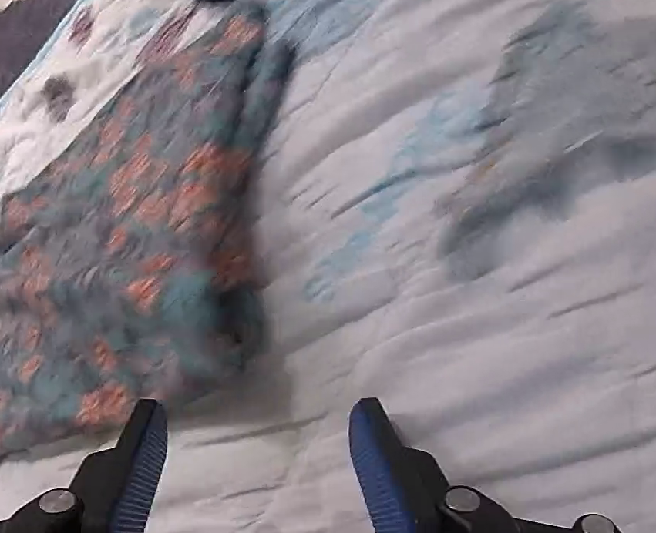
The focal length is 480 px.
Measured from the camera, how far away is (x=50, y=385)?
0.739 feet

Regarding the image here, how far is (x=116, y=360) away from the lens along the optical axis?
0.193 meters

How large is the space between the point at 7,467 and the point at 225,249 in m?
0.222

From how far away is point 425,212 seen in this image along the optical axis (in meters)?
0.153

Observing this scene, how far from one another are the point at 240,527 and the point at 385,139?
0.148m

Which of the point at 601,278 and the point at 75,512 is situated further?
the point at 601,278

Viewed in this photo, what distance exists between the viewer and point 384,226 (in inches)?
6.27

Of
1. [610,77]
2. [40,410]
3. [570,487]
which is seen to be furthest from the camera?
[40,410]

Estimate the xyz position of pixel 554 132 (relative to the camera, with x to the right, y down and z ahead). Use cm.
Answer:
(7.6, -4.4, 14.1)

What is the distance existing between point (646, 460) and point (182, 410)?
15.7cm

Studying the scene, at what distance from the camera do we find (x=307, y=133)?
0.205 metres

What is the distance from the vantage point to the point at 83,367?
210 millimetres

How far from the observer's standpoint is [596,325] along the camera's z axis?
11.1 cm

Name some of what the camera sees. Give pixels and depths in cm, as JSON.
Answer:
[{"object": "quilt", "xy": [563, 286], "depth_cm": 12.0}]

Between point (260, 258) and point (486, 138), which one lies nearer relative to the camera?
point (486, 138)

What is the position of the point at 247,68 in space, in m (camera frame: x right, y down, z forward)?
(-0.043, -0.114, 0.253)

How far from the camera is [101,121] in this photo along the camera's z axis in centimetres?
37.5

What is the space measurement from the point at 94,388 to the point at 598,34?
0.272 m
